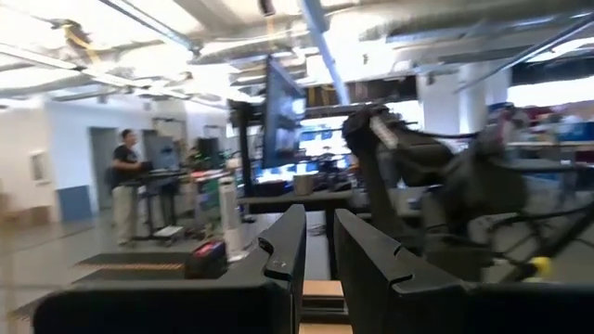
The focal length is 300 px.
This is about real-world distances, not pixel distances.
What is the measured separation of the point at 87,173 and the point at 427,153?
19.100 feet

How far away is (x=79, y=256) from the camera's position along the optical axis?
360.5 centimetres

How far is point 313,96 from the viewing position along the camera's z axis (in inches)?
199.32

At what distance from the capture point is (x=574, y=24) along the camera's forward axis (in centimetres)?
387.2

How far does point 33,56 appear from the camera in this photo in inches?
149.15

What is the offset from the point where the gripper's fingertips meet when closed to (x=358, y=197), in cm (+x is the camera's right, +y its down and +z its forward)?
(21.3, 8.4, 102.5)

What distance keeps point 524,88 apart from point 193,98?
5.312 meters

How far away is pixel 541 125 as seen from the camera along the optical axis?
3.622m

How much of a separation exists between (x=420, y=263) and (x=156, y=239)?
4467 millimetres

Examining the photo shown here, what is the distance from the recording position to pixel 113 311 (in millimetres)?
36

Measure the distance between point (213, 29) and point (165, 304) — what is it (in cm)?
438.4

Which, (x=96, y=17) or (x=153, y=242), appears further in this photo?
(x=153, y=242)

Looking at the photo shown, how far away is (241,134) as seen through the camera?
1228 mm

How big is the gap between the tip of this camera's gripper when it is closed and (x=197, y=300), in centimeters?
7.8

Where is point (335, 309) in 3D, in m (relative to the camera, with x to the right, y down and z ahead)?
(0.069, 0.267, 0.572)

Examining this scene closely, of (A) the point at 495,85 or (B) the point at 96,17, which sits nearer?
(B) the point at 96,17

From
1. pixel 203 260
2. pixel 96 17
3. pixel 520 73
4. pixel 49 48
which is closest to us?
pixel 203 260

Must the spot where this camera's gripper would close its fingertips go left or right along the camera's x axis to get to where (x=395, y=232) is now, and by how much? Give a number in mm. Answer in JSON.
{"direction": "right", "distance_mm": 155}

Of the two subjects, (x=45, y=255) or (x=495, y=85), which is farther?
(x=495, y=85)

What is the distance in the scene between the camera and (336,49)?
4.382 meters

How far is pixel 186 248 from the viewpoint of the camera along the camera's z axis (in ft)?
12.222

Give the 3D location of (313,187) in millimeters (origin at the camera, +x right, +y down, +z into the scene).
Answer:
(54, 71, 1188)

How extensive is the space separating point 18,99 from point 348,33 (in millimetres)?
4948

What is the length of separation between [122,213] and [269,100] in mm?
3767

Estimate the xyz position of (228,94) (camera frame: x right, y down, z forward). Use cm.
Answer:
(-125.1, -134.0, 531.3)

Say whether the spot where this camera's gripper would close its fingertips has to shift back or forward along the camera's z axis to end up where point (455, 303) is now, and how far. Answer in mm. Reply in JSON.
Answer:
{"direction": "back", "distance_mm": 68}

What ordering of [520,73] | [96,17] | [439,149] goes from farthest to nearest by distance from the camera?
[520,73], [96,17], [439,149]
